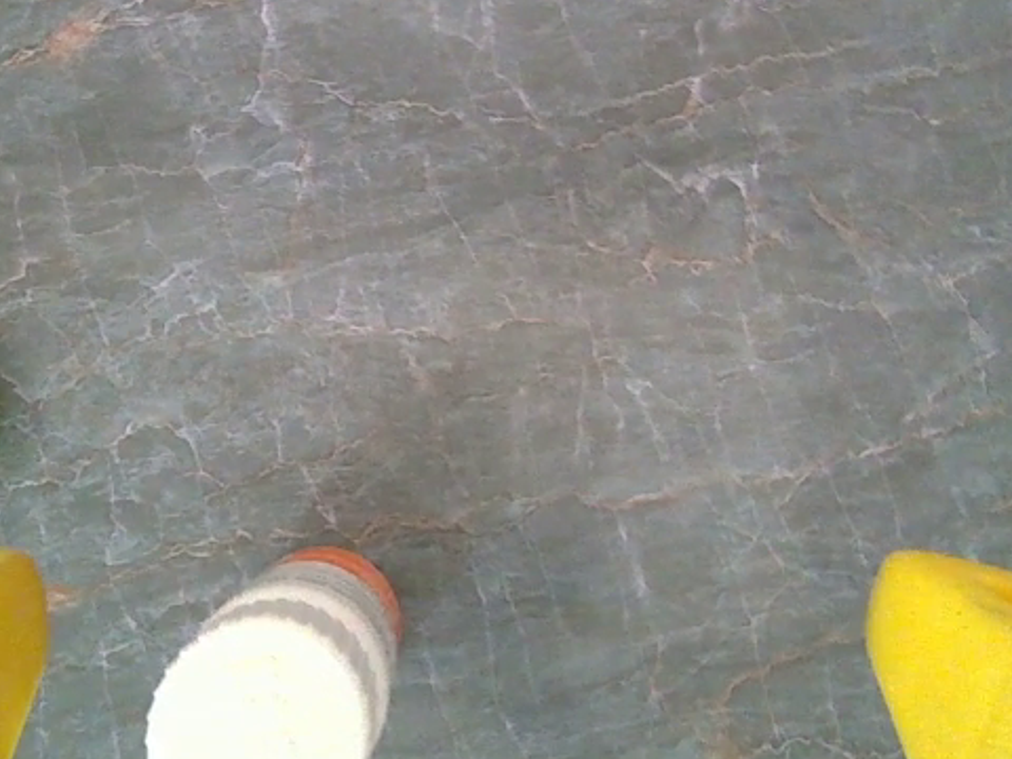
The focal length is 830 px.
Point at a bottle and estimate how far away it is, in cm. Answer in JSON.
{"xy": [279, 690], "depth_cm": 14.9}
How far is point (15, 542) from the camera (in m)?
0.232
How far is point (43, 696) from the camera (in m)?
0.225
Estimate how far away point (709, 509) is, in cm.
23.6
